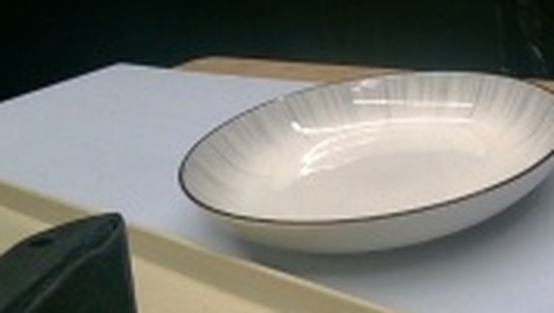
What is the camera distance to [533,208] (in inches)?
11.05

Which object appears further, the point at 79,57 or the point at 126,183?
the point at 79,57

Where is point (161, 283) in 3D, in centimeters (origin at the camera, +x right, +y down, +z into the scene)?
(-4.5, 5.1, 28.4)

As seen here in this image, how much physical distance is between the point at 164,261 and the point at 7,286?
0.226 meters

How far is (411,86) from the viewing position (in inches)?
15.35

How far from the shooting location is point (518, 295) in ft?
0.742

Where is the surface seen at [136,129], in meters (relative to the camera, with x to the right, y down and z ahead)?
(-0.095, -0.018, 0.503)

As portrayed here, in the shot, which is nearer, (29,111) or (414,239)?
(414,239)

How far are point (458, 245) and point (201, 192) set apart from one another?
116mm

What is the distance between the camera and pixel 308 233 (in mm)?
248

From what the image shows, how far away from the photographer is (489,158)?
0.319 metres

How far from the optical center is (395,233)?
0.789ft

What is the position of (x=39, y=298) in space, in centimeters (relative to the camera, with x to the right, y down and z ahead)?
(-2.2, 1.4, 7.0)

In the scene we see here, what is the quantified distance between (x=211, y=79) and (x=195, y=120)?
109 millimetres

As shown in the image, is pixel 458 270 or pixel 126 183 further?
pixel 126 183

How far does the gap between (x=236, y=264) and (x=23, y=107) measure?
0.414m

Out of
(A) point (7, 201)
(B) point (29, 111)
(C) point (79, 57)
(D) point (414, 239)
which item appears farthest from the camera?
(C) point (79, 57)

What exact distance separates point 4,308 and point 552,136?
0.263 metres

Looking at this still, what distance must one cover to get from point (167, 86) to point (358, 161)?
0.286 m

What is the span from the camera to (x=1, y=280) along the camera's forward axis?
7.4cm

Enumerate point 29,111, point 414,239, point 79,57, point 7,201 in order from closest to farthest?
point 414,239, point 7,201, point 29,111, point 79,57

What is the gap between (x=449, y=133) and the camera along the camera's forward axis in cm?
35.5

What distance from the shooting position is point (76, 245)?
78 mm
